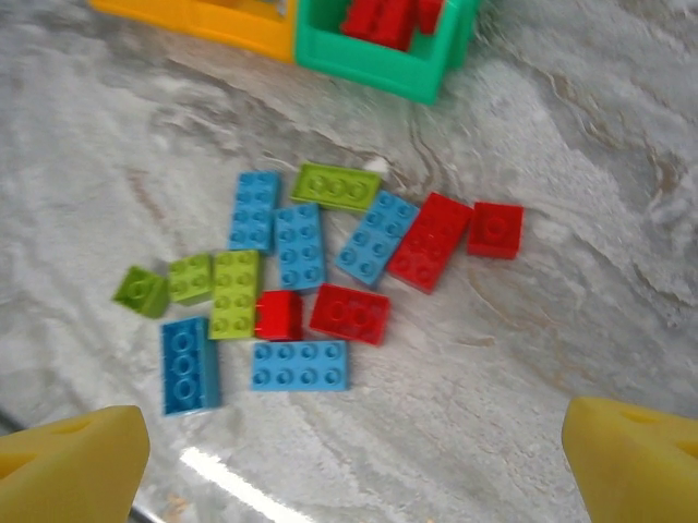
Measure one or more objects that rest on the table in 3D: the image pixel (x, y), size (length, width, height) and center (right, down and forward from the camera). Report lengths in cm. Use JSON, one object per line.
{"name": "blue toy brick", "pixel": [190, 366], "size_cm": [6.3, 3.7, 2.3], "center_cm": [-11.0, 7.3, 30.1]}
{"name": "green toy brick", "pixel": [191, 281], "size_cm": [3.3, 3.3, 2.2], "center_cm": [-11.5, 1.5, 32.1]}
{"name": "green toy brick", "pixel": [143, 291], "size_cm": [3.3, 3.1, 2.4], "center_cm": [-15.4, 2.4, 32.5]}

